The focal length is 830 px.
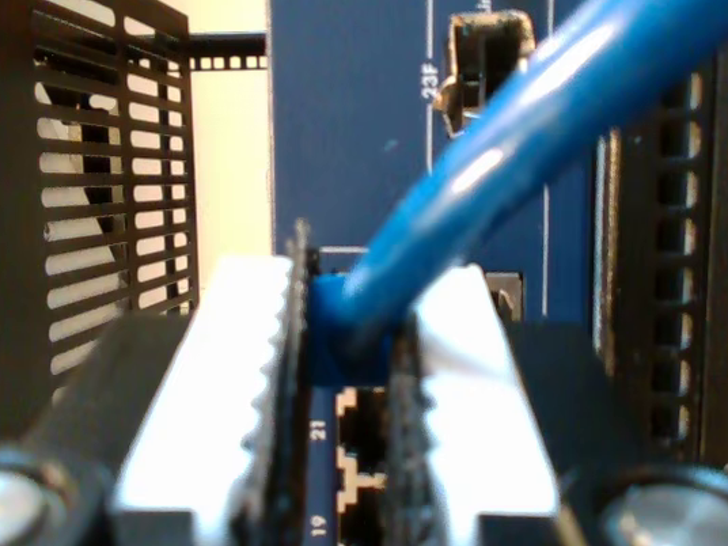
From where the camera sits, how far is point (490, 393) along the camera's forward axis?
0.081m

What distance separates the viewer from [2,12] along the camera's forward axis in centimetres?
32.2

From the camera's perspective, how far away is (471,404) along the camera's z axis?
0.261 ft

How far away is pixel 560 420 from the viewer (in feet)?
0.254

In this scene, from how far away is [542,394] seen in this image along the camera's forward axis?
82 mm

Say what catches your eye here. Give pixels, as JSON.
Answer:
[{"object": "cable", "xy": [567, 83]}, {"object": "blue network switch", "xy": [363, 97]}]
